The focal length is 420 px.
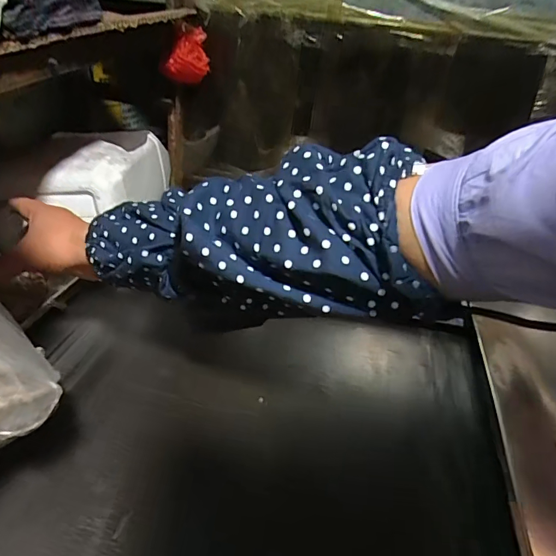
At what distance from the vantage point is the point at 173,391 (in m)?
0.417

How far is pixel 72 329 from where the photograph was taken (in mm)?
486

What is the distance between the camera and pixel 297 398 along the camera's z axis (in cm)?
41.7

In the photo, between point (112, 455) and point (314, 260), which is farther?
point (112, 455)

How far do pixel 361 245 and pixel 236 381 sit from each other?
0.242 meters

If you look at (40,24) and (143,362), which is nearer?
(40,24)

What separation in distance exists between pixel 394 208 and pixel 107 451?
30.6 centimetres

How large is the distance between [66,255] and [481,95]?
0.618 metres

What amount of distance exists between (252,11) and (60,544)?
629mm

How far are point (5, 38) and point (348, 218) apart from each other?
305 millimetres

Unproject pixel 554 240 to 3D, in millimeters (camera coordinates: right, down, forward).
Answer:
(123, -17, 188)

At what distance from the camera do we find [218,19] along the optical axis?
58.9cm

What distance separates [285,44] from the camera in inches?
23.24

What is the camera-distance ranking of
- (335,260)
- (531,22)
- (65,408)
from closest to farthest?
(335,260), (65,408), (531,22)

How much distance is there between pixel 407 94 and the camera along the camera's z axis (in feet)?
2.061

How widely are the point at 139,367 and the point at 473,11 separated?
0.609 m

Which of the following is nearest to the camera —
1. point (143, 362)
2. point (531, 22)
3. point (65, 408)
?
point (65, 408)

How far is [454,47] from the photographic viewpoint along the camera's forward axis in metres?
0.581

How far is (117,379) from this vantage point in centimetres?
42.2

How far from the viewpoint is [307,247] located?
0.833 feet

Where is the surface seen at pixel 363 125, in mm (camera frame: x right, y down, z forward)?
(141, -251, 698)

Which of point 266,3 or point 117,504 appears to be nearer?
point 117,504

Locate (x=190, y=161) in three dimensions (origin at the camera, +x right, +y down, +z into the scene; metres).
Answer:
(-0.154, -0.206, 0.746)
